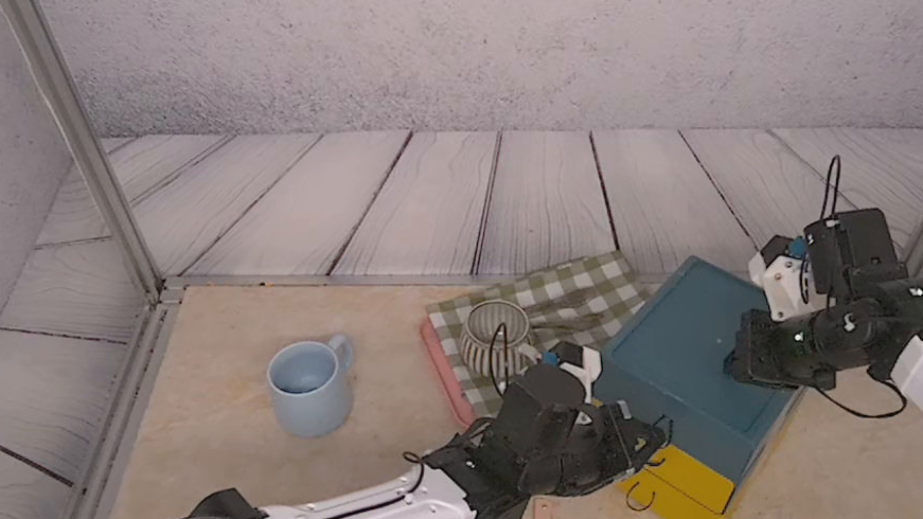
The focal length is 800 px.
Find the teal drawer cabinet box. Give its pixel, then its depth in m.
(681, 342), 0.868 m
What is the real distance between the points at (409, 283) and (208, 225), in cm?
31.2
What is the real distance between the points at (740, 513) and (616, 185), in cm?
48.2
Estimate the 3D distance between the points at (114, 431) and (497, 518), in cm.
68.0
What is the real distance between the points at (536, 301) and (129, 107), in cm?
61.5
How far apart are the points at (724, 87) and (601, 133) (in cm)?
16.7
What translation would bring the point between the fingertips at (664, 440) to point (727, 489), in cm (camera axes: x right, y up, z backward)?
7.0, -5.5, -1.8
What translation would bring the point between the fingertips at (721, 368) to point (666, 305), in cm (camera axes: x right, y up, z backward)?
-4.3, 6.8, -6.6
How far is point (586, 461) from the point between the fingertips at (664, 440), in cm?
12.7
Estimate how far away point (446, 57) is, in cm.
100.4
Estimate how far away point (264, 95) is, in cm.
103.8
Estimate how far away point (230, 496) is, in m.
0.512
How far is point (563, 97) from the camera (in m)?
1.043
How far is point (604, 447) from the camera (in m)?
0.750
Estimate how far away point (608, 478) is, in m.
0.753
